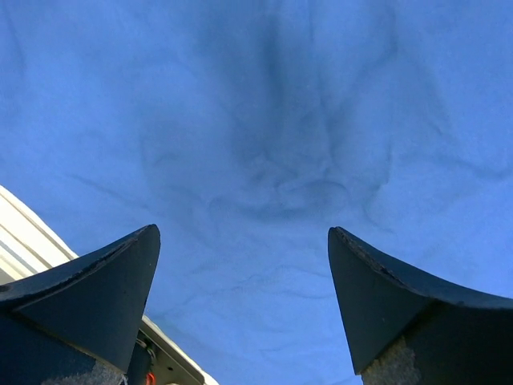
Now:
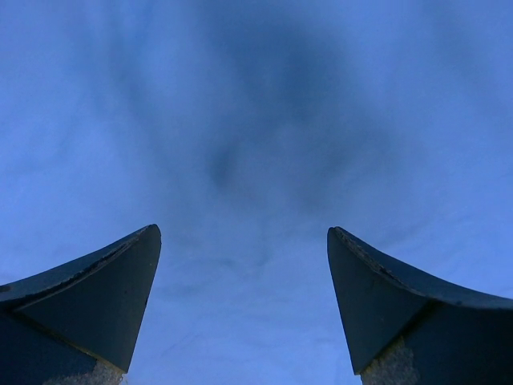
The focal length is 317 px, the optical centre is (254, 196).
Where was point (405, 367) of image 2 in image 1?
on the gripper
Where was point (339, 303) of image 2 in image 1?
on the gripper
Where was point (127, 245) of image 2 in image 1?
on the gripper
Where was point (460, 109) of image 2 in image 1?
out of view
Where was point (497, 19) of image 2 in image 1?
out of view
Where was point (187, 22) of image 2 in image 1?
out of view
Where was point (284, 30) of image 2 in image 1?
out of view
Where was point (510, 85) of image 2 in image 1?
out of view
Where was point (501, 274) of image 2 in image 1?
out of view
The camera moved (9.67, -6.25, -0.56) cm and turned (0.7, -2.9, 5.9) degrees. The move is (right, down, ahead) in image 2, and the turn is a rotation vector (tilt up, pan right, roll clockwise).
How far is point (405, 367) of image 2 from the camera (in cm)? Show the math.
Match in image 1: it moves with the camera, so can't triangulate
Depth ~ 7.3 cm
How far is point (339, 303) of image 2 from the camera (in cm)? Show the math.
Match in image 1: it moves with the camera, so can't triangulate
Depth ~ 13.0 cm
